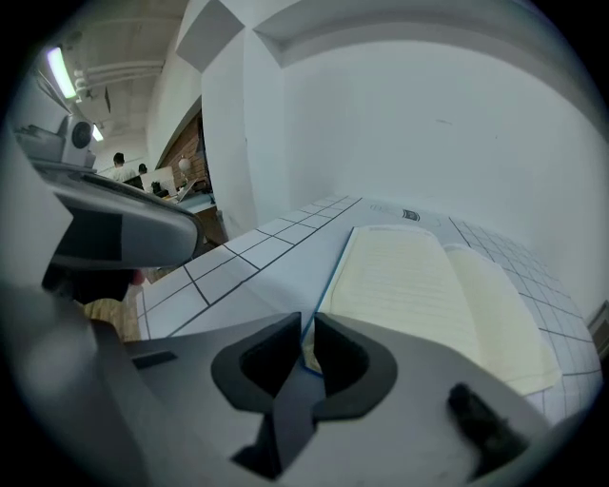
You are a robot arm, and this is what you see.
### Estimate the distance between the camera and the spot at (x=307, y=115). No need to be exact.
445 millimetres

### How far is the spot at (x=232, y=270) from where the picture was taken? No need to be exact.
168 millimetres

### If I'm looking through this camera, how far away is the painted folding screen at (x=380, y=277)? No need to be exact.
I don't see any painted folding screen in this image.

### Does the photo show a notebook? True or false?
True

